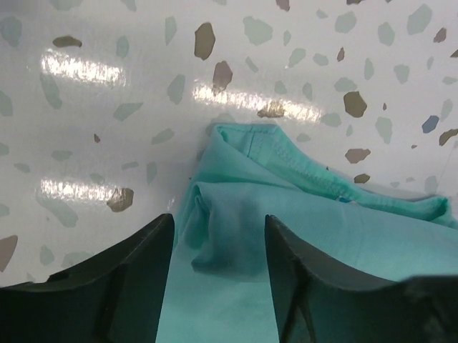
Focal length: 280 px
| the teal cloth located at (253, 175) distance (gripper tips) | 4 centimeters |
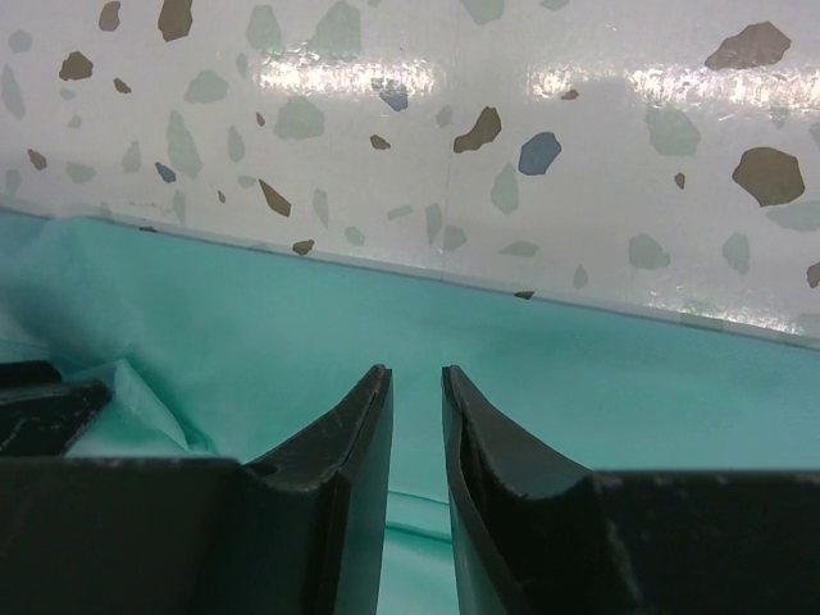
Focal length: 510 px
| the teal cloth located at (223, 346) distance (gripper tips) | 13 centimeters |
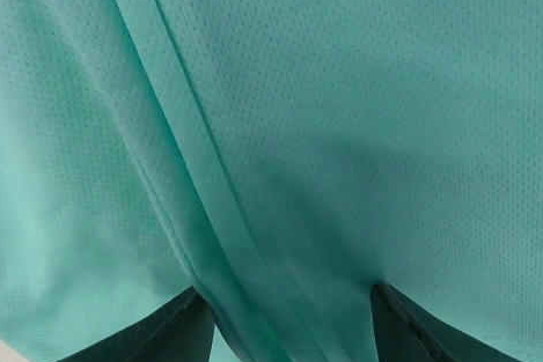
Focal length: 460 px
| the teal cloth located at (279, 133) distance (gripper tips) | 6 centimeters |
